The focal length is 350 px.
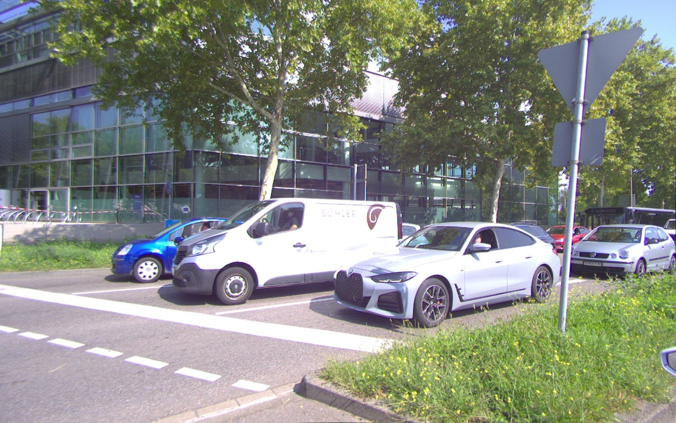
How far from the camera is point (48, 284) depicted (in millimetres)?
7528

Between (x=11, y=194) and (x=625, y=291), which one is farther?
(x=11, y=194)

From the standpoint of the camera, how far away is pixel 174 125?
15.6 m

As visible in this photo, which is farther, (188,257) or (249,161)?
(249,161)

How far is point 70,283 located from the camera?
311 inches

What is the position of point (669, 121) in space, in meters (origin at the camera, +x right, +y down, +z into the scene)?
(24.06, -6.53, 25.33)

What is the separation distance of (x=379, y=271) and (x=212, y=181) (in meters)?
19.4

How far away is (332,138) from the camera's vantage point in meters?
17.8

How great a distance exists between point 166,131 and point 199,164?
56.2ft

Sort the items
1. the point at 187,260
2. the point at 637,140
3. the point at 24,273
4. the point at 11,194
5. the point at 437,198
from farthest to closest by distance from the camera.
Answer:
the point at 437,198, the point at 11,194, the point at 637,140, the point at 24,273, the point at 187,260

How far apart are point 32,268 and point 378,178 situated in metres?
31.1

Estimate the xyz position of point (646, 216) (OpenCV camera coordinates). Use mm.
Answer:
(25392, 171, 28736)

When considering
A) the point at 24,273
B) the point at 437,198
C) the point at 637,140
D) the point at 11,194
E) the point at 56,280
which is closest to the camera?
the point at 56,280

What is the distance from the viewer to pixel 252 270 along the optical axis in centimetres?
647

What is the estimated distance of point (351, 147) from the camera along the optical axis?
32.6 meters

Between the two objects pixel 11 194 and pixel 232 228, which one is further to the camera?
pixel 11 194

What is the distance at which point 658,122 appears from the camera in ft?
80.5

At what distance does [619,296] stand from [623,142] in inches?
1063

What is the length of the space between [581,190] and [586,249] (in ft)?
96.6

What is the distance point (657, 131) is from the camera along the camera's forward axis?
26382mm

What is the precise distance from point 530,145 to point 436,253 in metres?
21.7

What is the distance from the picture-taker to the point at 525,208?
54.6 m

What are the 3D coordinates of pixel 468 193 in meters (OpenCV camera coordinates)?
(16.97, -2.63, 45.97)
